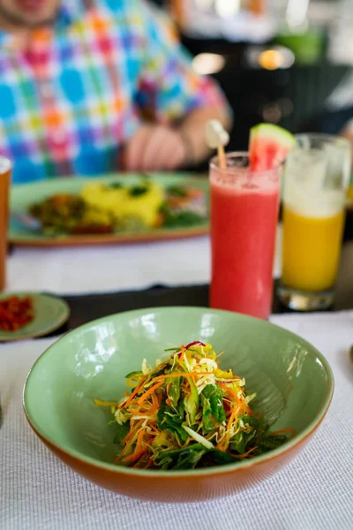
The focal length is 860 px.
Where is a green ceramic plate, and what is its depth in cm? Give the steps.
Position in the image: (148, 336)
Edges: (24, 403), (331, 384)
Size in pixels = sqrt((331 - 24)^2 + (403 - 384)^2) = 308 px
Real size: about 23.3 cm
Distance = focal length * real size / size in pixels = 860 * 23.3 / 308 = 65.1 cm
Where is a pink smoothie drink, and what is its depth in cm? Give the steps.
Position in the image: (244, 236)
Edges: (244, 153), (244, 312)
Size in pixels = 312 - 153 = 159 px
Real size: about 14.6 cm
Distance = focal length * real size / size in pixels = 860 * 14.6 / 159 = 79.0 cm
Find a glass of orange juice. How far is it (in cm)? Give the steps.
Position in the image: (313, 219)
Edges: (304, 309), (322, 134)
Size in pixels = sqrt((322 - 304)^2 + (309 - 134)^2) = 176 px
Real size: about 17.2 cm
Distance = focal length * real size / size in pixels = 860 * 17.2 / 176 = 84.0 cm
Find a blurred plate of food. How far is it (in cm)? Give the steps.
Position in the image: (109, 209)
Edges: (11, 216), (206, 204)
Size in pixels = sqrt((206 - 11)^2 + (216 - 204)^2) = 195 px
Real size: about 23.8 cm
Distance = focal length * real size / size in pixels = 860 * 23.8 / 195 = 105.0 cm
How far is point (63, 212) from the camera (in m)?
1.031
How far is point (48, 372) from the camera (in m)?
0.645
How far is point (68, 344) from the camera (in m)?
0.669
